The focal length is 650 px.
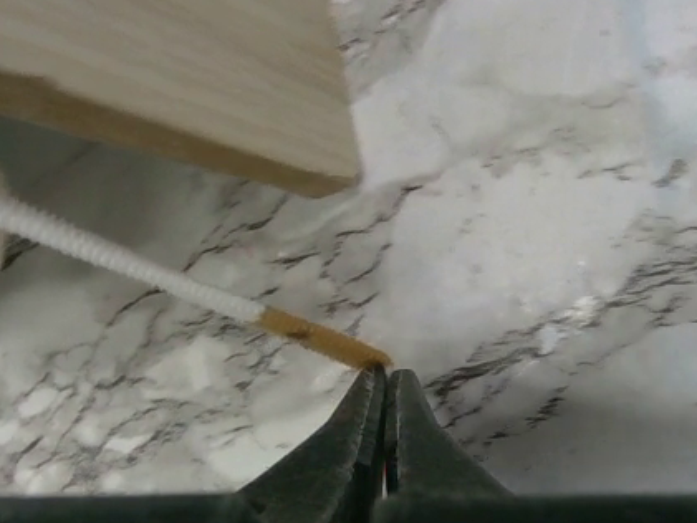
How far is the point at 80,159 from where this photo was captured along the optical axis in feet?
0.794

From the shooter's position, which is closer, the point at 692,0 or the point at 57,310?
the point at 692,0

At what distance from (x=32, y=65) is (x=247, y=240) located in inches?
3.93

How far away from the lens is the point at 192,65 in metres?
0.130

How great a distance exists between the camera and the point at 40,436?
0.244m

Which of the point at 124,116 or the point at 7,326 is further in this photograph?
the point at 7,326

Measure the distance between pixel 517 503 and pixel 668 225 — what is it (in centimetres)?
11.8

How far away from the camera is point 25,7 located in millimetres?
102

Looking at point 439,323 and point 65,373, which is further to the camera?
point 65,373

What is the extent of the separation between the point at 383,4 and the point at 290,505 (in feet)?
0.463

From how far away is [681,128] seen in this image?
0.432 ft

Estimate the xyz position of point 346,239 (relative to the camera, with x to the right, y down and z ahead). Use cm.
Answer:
(0.0, -0.6, 17.6)

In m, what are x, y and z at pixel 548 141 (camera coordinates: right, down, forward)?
(0.046, -0.028, 0.147)

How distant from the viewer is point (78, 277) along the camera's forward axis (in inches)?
9.38

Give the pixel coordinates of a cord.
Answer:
[83, 250]

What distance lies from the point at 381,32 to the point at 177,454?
0.139 meters

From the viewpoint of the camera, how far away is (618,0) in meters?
0.141

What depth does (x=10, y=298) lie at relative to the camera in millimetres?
260
